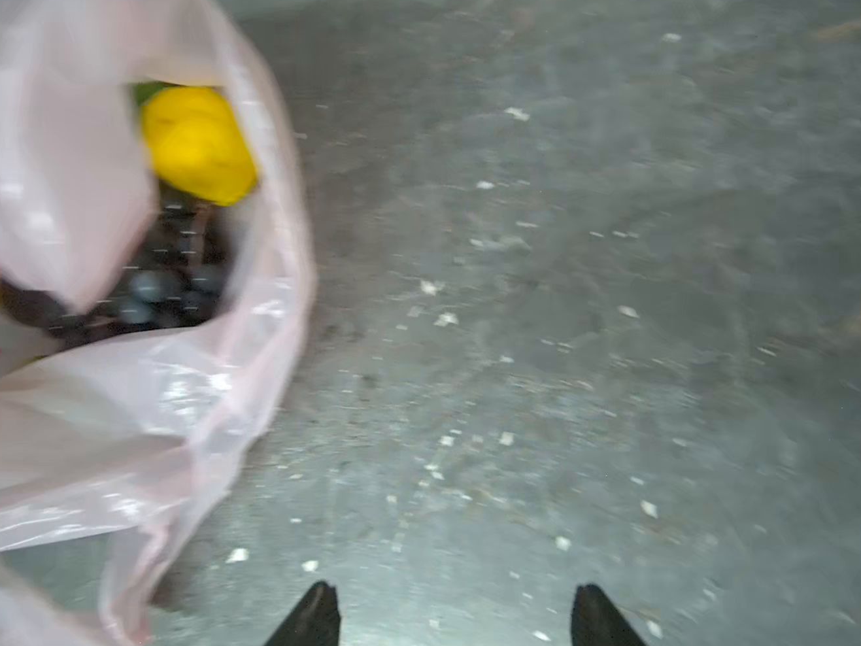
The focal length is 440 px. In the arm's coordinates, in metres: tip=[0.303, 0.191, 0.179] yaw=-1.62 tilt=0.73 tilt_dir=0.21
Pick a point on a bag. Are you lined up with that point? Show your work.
Bag: pixel (101, 440)
Spot straight below the gripper: (517, 512)
Gap right in the picture ≈ -0.236 m
Gap up in the picture ≈ 0.040 m
Picture right, in the arm's axes = (cos(yaw), sin(yaw)) = (cos(-1.62), sin(-1.62)) = (-0.049, -0.999)
Picture up, in the arm's axes = (-sin(yaw), cos(yaw)) = (0.999, -0.049)
Move = gap right · picture right + gap up · picture up = -0.236 · (-0.049, -0.999) + 0.040 · (0.999, -0.049) = (0.052, 0.234) m
Goal = tip + move = (0.303, 0.191) + (0.052, 0.234) = (0.355, 0.425) m
Length of the move = √(0.052² + 0.234²) = 0.240 m
Lined up (within 0.02 m)? 0.240 ≥ 0.02, so no
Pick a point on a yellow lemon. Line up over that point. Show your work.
Yellow lemon: pixel (202, 159)
Spot straight below the gripper: (517, 512)
Gap right in the picture ≈ -0.197 m
Gap up in the picture ≈ 0.214 m
Picture right, in the arm's axes = (cos(yaw), sin(yaw)) = (cos(-1.62), sin(-1.62)) = (-0.049, -0.999)
Picture up, in the arm's axes = (-sin(yaw), cos(yaw)) = (0.999, -0.049)
Move = gap right · picture right + gap up · picture up = -0.197 · (-0.049, -0.999) + 0.214 · (0.999, -0.049) = (0.223, 0.186) m
Goal = tip + move = (0.303, 0.191) + (0.223, 0.186) = (0.526, 0.377) m
Length of the move = √(0.223² + 0.186²) = 0.290 m
Lined up before the move (within 0.02 m)? 0.290 ≥ 0.02, so no
